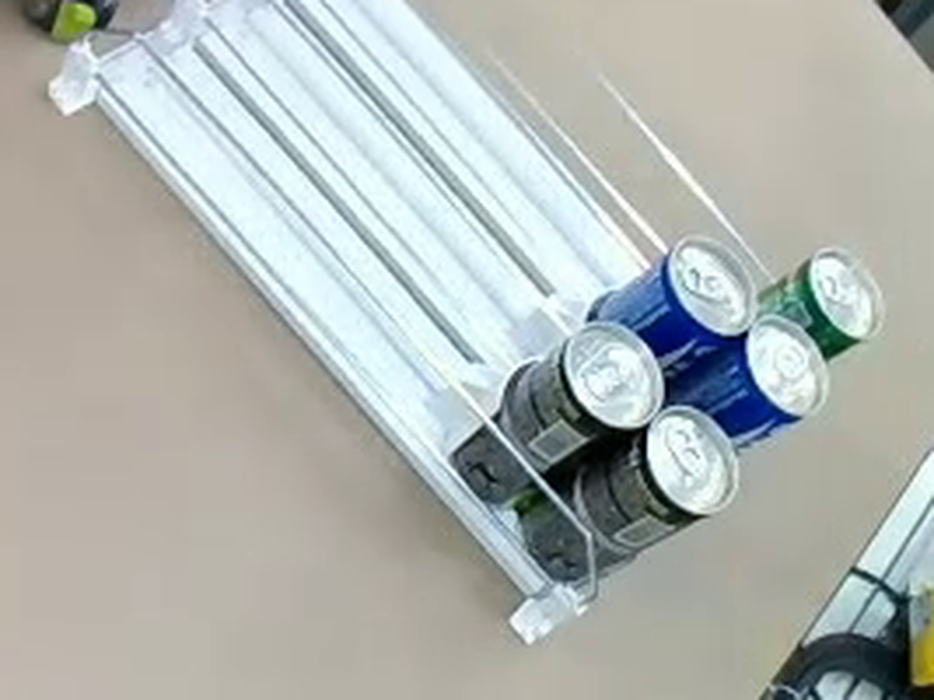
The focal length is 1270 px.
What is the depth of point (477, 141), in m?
0.725
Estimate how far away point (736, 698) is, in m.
0.698
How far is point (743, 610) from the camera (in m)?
0.720
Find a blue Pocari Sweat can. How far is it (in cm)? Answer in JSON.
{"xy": [690, 299], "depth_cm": 57.6}
